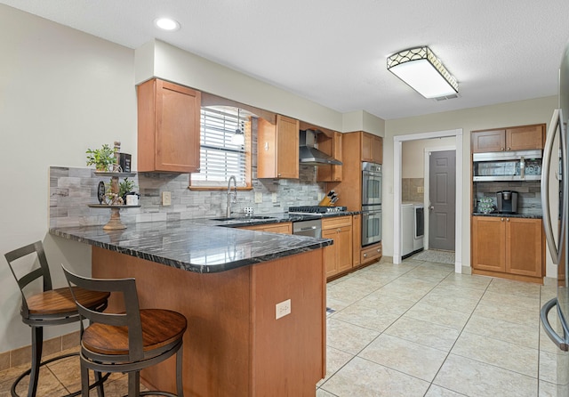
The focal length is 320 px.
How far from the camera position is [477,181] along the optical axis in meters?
4.72

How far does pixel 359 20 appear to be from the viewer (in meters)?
2.41

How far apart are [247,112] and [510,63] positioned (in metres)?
2.84

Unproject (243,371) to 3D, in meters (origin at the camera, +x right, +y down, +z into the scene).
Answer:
(-0.18, 0.75, 1.39)

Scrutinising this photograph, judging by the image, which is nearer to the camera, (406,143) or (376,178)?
(376,178)

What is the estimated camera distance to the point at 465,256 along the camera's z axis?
481cm

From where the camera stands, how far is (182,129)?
2922mm

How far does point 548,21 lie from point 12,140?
4007mm

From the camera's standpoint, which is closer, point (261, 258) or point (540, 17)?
point (261, 258)

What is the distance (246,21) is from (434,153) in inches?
221

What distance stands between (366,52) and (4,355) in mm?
3700

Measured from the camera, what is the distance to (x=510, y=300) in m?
3.59

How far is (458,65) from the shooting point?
10.7ft

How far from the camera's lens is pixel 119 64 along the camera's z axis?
9.20 feet

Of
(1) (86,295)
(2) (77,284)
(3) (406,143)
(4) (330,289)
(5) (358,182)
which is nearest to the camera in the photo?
(2) (77,284)

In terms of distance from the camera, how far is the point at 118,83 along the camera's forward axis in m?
2.80

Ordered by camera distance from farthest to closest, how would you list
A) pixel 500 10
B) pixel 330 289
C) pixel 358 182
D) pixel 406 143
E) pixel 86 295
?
pixel 406 143 → pixel 358 182 → pixel 330 289 → pixel 500 10 → pixel 86 295

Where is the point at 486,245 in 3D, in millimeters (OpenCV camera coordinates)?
(2929, 676, 4613)

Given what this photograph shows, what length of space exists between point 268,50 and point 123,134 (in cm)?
152

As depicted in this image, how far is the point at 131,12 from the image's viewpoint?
7.60 feet

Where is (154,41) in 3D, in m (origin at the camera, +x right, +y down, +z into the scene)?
(-1.11, -1.33, 2.71)

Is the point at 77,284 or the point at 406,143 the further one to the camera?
the point at 406,143

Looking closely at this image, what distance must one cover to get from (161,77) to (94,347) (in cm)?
225
